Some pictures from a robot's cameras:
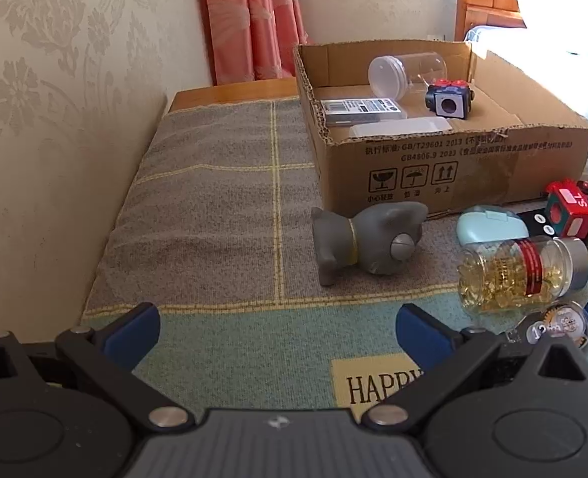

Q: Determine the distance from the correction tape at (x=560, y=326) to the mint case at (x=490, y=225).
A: 9.0 cm
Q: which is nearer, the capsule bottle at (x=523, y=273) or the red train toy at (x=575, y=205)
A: the capsule bottle
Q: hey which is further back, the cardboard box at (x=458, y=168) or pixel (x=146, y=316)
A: the cardboard box at (x=458, y=168)
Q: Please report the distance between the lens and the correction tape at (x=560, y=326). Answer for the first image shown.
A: 19.3 cm
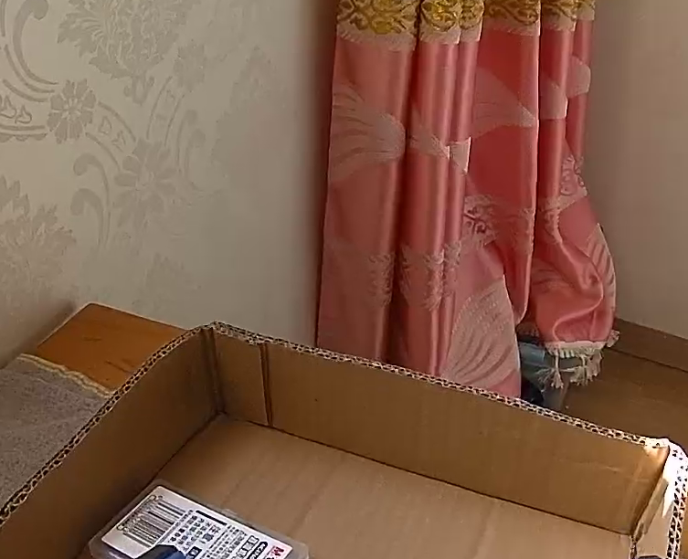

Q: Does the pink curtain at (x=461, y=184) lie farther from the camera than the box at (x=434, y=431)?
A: yep
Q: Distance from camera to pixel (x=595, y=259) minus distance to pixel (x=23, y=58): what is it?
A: 72.0 cm
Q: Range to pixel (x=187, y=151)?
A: 61.3 cm
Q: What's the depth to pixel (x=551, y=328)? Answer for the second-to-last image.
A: 19.3 cm
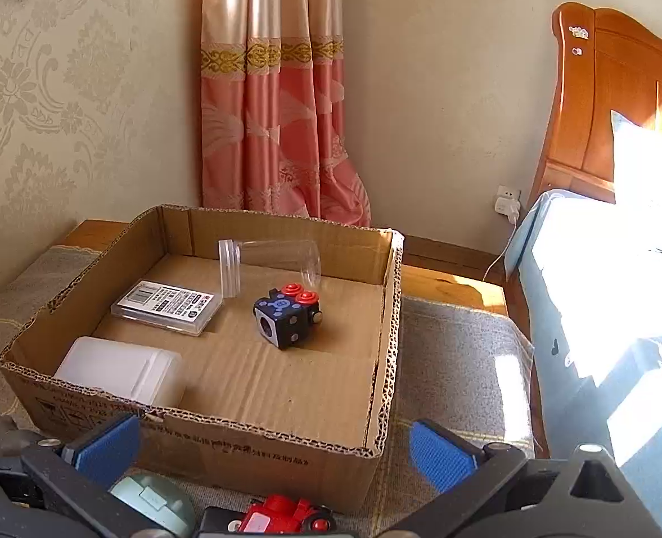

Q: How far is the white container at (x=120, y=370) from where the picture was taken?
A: 24.2 cm
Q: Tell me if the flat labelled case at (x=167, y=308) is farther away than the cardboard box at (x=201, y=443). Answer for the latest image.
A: yep
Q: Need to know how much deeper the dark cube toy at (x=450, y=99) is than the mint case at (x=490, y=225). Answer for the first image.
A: 10.4 cm
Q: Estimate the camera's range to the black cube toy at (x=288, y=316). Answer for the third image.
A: 31.9 cm
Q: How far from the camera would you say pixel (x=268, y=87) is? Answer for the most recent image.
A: 81.0 cm
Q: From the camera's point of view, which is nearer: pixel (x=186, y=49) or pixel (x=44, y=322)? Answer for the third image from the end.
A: pixel (x=44, y=322)
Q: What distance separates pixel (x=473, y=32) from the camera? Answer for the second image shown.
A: 74.7 cm
